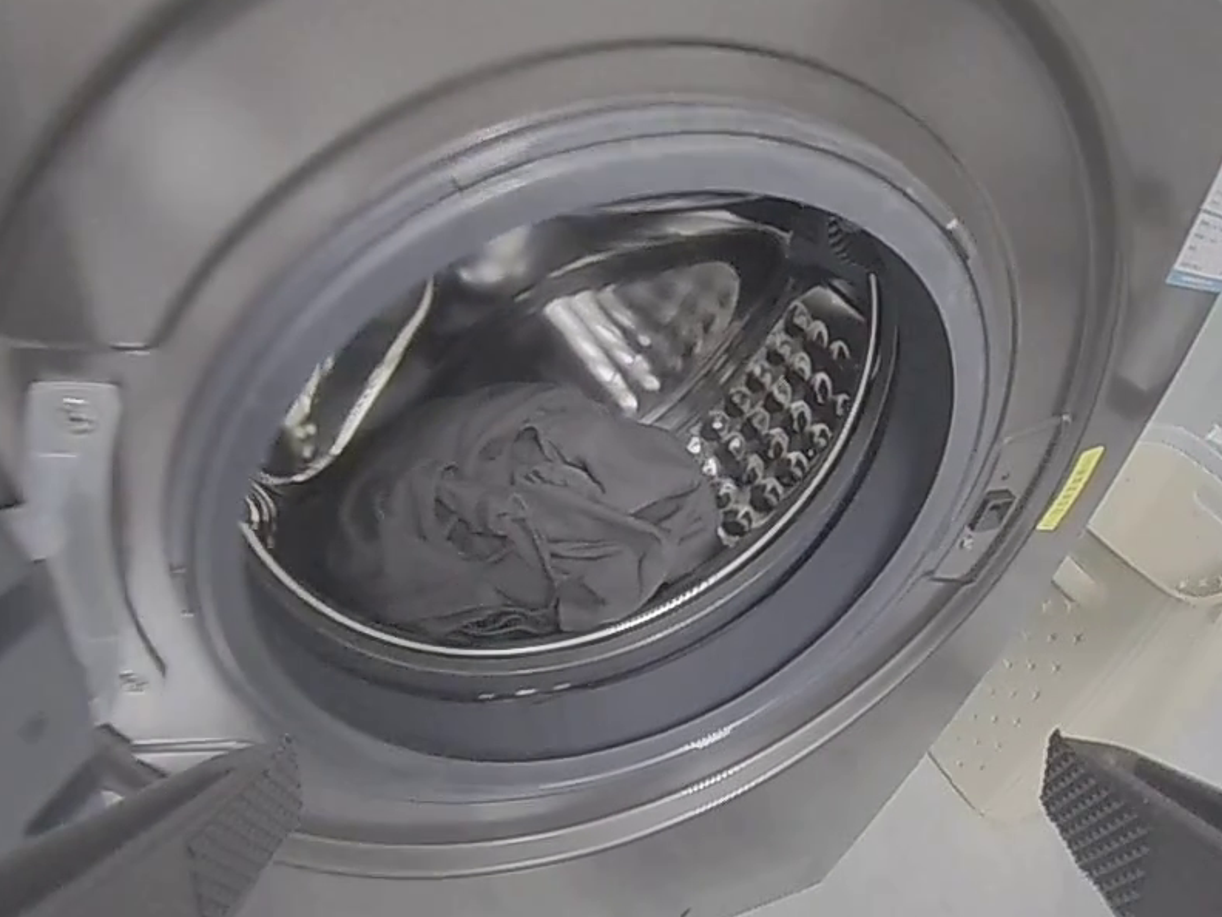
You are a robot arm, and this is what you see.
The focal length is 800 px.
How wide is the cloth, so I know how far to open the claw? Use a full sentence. The width of the cloth is 22.1 cm.
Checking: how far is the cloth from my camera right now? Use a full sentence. In camera coordinates, the cloth has a depth of 44.2 cm.
